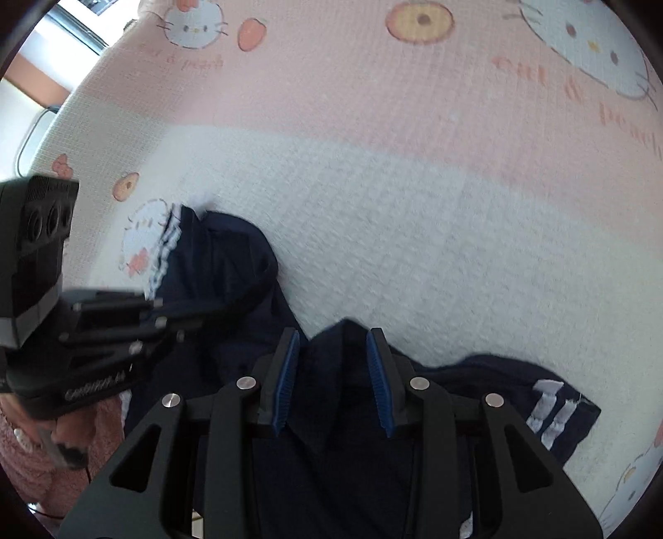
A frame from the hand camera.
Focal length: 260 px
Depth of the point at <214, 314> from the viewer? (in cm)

Roughly 16.0 centimeters.

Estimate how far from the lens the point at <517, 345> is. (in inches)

4.9 inches, roughly.

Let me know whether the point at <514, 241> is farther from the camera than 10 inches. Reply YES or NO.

NO

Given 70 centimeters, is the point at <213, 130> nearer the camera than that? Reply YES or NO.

YES

